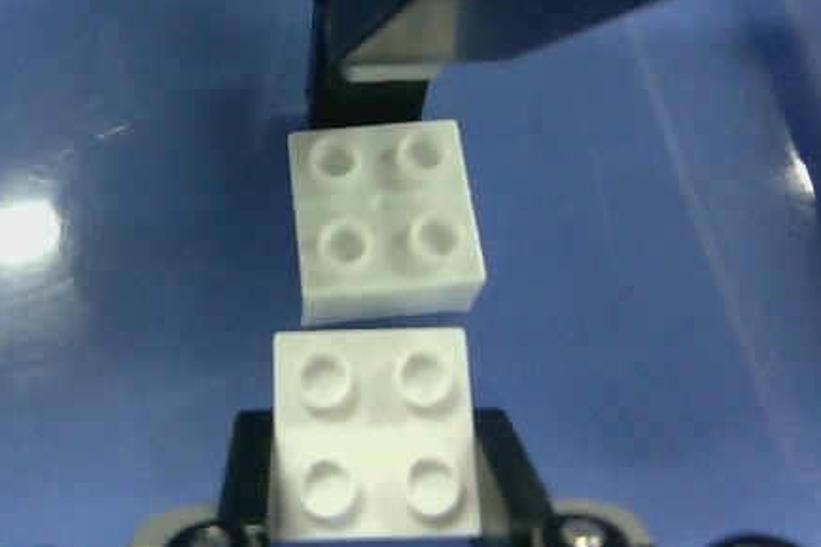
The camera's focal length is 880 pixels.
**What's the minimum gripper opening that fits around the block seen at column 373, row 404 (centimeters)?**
3.1 cm.

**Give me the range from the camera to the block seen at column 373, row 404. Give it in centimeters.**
13.9 cm.

